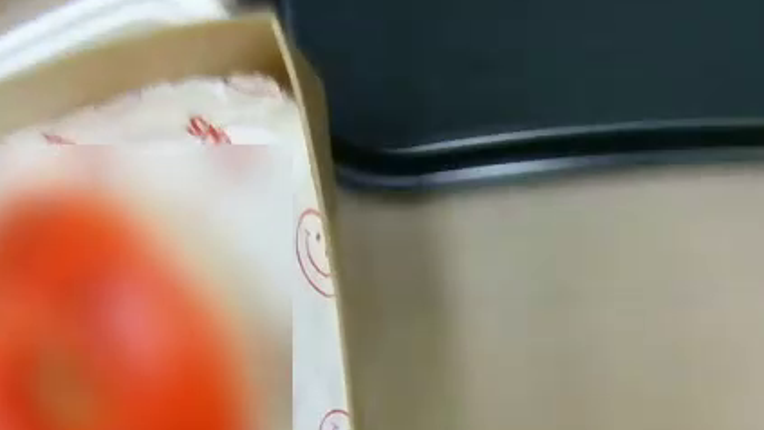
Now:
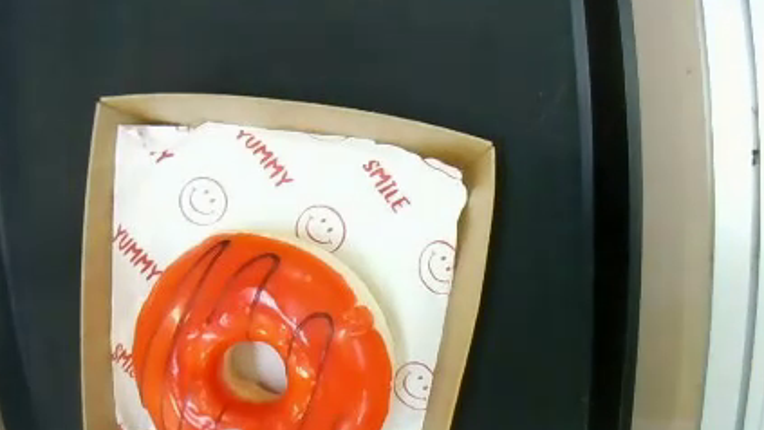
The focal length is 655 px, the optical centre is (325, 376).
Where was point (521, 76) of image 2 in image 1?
out of view
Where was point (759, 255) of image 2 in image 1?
out of view
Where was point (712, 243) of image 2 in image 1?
out of view
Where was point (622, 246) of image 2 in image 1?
out of view
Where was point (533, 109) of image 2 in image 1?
out of view
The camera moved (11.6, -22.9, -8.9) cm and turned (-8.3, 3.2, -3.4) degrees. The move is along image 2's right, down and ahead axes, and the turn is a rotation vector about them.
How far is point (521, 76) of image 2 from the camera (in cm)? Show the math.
Same point in image 1: out of view, so can't triangulate
Estimated depth: about 19.9 cm
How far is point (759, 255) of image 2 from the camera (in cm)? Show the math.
Same point in image 1: out of view, so can't triangulate
Estimated depth: about 19.6 cm
